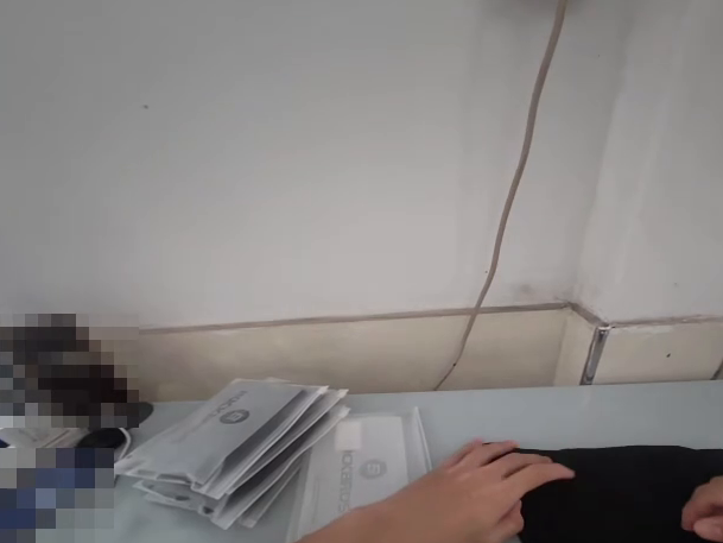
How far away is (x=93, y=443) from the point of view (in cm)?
46.1

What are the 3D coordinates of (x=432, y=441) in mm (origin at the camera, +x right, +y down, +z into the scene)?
(81, 255, 379)

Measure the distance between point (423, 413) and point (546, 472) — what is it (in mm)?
185

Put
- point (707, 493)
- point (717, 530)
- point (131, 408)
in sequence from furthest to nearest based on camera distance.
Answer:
1. point (131, 408)
2. point (707, 493)
3. point (717, 530)

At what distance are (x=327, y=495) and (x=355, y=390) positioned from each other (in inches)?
9.90

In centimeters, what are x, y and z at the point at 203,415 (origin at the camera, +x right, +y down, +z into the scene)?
(-17.0, 20.9, 39.8)

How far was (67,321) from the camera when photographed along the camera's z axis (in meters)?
0.496

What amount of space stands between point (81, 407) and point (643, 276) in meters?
0.703

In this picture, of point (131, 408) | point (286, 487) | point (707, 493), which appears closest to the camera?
point (707, 493)

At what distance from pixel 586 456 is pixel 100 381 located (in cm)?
58.0

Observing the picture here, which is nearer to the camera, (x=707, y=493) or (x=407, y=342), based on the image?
(x=707, y=493)

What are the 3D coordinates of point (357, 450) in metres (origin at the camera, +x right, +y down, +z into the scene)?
(-0.005, 0.270, 0.387)

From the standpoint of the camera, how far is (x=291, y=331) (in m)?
0.556

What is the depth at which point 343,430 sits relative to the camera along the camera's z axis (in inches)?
16.57

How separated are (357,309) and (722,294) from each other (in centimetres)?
45.2

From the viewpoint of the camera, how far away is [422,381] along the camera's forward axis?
22.21 inches

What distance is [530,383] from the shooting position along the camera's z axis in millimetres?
551

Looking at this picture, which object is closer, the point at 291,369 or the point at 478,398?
the point at 478,398

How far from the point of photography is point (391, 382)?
570 mm

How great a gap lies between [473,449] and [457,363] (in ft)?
0.739

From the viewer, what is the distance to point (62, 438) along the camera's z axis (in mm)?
453

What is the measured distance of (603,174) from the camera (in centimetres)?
42.4

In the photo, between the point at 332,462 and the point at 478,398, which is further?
the point at 478,398
